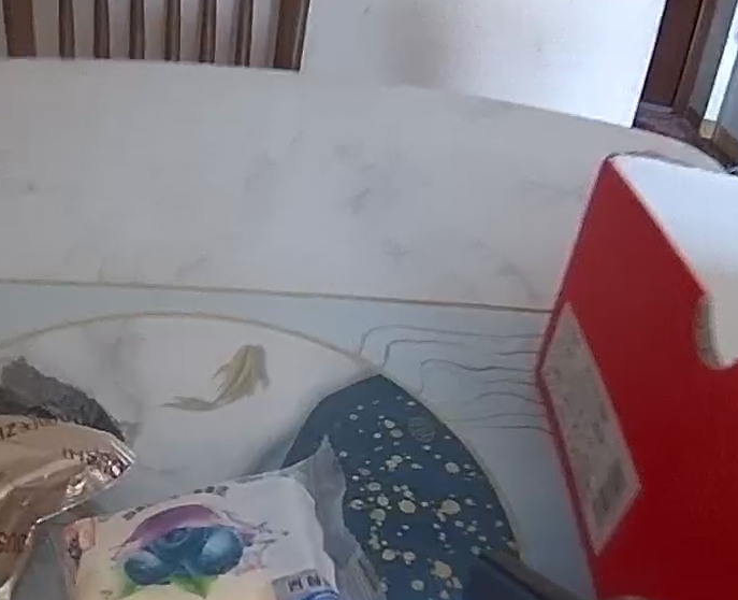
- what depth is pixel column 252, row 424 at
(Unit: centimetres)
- 30.2 centimetres
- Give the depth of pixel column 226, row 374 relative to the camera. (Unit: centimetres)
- 32.1 centimetres
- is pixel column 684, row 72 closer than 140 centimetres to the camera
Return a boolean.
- false
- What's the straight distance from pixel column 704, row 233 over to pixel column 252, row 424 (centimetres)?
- 20.3 centimetres
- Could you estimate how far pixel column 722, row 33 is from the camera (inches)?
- 109.6 inches
